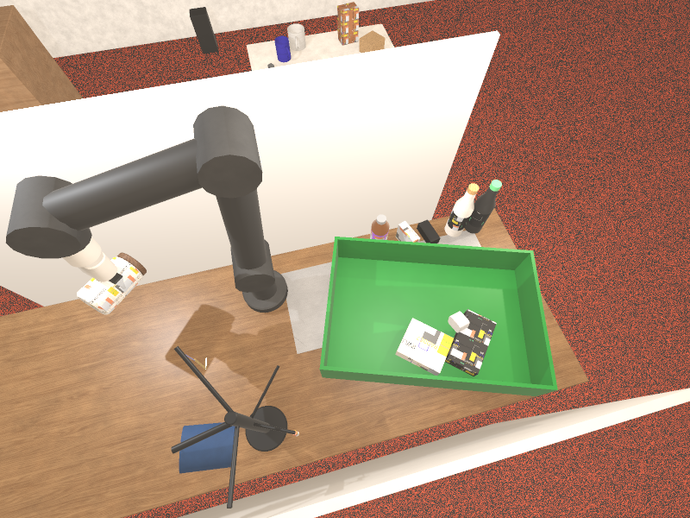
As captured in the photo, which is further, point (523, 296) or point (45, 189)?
point (523, 296)

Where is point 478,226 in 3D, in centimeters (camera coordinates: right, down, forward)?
(44.8, -10.9, 122.3)

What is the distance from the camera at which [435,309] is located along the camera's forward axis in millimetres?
1134

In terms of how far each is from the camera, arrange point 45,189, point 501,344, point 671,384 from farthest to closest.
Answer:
point 671,384, point 501,344, point 45,189

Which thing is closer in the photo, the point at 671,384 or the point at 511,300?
the point at 511,300

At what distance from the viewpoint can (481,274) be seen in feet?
3.90

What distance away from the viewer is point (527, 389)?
941mm

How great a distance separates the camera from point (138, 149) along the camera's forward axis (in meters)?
1.12

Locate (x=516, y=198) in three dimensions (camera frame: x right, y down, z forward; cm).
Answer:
(112.8, -39.5, 239.9)

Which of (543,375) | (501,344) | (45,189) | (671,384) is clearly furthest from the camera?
(671,384)

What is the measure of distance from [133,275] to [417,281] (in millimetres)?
804

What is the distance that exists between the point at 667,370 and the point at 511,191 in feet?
4.24

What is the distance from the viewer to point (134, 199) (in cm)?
63.0

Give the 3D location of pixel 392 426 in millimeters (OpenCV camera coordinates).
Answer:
(127, 451, 983)

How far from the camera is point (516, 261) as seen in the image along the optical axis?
1.14 metres

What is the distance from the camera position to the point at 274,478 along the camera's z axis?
166.9 cm

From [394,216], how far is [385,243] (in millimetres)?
755

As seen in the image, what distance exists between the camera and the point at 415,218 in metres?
1.92

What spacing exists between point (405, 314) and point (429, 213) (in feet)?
3.01

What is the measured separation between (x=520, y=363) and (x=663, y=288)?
169.5 cm

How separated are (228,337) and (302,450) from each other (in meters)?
0.39

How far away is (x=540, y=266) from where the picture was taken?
216.9 centimetres
